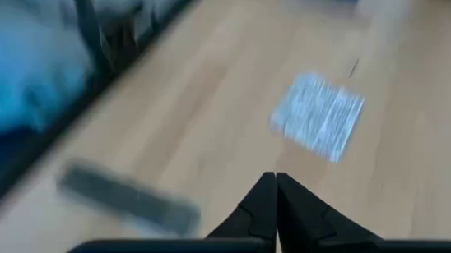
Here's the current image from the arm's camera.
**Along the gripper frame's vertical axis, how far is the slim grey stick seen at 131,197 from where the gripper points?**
2.9 inches down

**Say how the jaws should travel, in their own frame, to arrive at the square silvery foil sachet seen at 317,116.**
2.4 inches to the right, 1.0 inches down and 7.6 inches forward

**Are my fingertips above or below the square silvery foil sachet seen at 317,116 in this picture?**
below

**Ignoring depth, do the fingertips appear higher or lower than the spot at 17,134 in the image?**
lower

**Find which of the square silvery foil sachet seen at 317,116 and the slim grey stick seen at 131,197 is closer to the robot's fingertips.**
the slim grey stick

